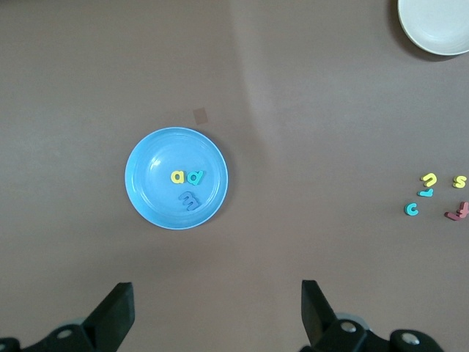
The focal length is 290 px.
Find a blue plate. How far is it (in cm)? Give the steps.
Location: (147, 198)
Endpoints: (124, 178), (228, 178)
Apparent size = 228 − 124 = 104 px
True size ≈ 19.8 cm
Depth = focal length × true size ÷ apparent size = 290 × 19.8 ÷ 104 = 55.2 cm
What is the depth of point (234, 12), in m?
0.541
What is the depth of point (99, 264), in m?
0.586
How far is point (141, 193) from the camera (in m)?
0.558
